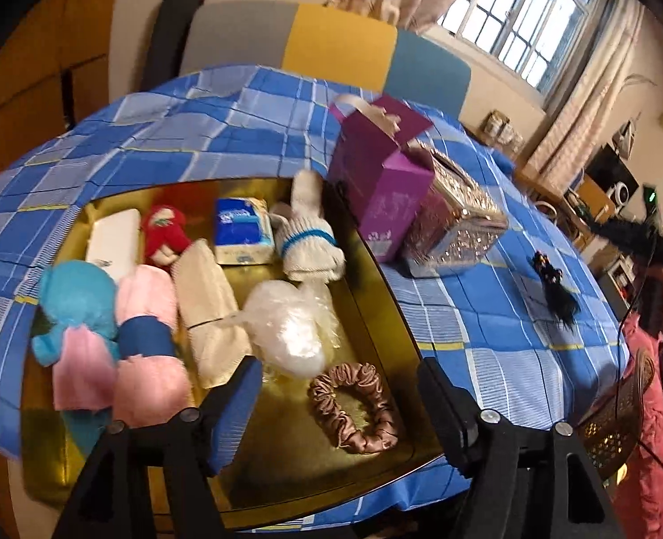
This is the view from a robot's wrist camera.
Operator: Is the spot at (340, 451) farther from the camera than the spot at (294, 281), or is it the other way around? Use a full sentence.
Robot: Depth comparison of the spot at (340, 451) and the spot at (294, 281): the farther is the spot at (294, 281).
Operator: Which is farther away in this picture, the spot at (459, 419) or the spot at (246, 440)? Use a full sentence.
Robot: Comparing the spot at (459, 419) with the spot at (246, 440), the object at greater depth is the spot at (246, 440).
Operator: Let me know the depth of the spot at (455, 232). Use a full sentence.
Robot: The spot at (455, 232) lies at roughly 0.246 m from the camera.
Operator: Can you tell how far the spot at (266, 231) is from the camera? Use a full sentence.
Robot: The camera's distance to the spot at (266, 231) comes out to 0.246 m.
Operator: From this vantage point, how far off is the spot at (405, 153)? Use a full sentence.
Robot: The distance from the camera to the spot at (405, 153) is 0.226 m.
Operator: The spot at (405, 153) is how far from the spot at (459, 419)? Use a full sentence.
Robot: A string stretched from the spot at (459, 419) to the spot at (405, 153) would measure 0.221 m.
